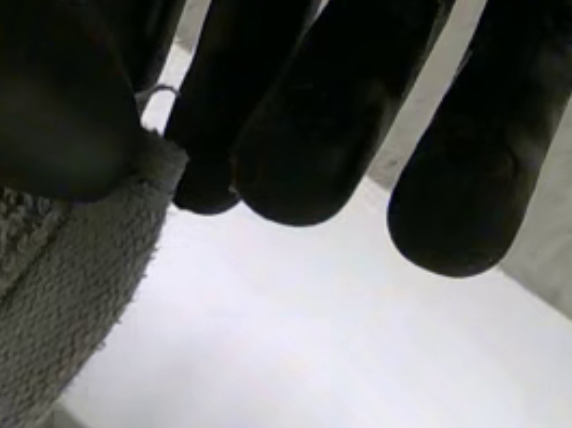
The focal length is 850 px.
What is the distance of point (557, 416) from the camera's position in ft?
1.47

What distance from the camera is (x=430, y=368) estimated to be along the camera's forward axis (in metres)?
0.40

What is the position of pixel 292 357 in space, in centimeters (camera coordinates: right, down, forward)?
(0.2, 5.6, 33.0)

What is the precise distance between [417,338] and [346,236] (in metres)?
0.09

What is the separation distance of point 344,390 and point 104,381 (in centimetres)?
11.4

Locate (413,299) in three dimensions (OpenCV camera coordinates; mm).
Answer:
(67, 46, 466)

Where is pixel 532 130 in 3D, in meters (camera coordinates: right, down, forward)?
(0.031, -0.010, 0.114)

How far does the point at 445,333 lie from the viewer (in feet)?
1.48

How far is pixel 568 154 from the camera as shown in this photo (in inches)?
23.66

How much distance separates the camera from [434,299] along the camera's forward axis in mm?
489

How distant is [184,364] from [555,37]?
195 mm

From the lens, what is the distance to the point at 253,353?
0.32 meters

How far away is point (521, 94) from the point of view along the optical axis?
4.51 inches

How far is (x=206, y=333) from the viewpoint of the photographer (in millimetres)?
308

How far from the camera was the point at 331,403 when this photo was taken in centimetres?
31.8
